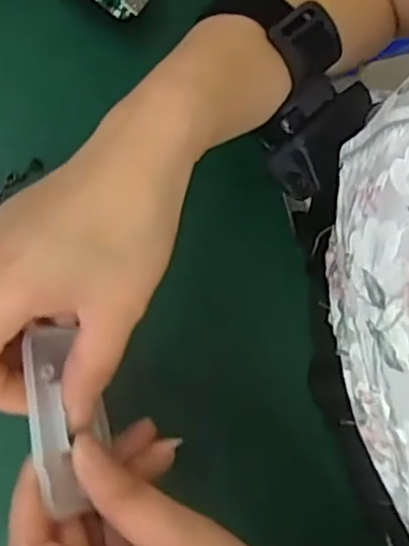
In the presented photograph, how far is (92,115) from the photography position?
14.50 inches

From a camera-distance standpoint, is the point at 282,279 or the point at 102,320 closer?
the point at 102,320

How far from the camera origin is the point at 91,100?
0.37 meters

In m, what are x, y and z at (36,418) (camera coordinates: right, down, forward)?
(-0.066, 0.054, 0.258)

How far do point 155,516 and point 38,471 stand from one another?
4.5cm

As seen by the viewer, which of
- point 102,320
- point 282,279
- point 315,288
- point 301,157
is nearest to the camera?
point 102,320

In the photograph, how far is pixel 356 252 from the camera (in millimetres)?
247

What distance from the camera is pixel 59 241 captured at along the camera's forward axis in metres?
0.23

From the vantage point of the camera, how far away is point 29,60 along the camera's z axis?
363 mm

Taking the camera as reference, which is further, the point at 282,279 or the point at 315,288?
the point at 282,279

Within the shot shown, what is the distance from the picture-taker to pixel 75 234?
227 mm

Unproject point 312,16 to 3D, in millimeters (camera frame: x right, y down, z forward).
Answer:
(50, -117, 282)

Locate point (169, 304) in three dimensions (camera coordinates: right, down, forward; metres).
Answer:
(-0.022, 0.016, 0.390)

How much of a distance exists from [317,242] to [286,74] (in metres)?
0.10

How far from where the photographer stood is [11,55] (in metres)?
0.36

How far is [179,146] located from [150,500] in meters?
0.13

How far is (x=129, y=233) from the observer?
0.23m

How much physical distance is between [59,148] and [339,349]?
183 millimetres

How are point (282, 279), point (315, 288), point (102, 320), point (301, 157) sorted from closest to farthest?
point (102, 320), point (301, 157), point (315, 288), point (282, 279)

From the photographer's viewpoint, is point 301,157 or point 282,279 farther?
point 282,279

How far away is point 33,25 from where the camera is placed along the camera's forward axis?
36.6 centimetres

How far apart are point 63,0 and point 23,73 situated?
0.186 feet

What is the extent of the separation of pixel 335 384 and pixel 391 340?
11.6 centimetres
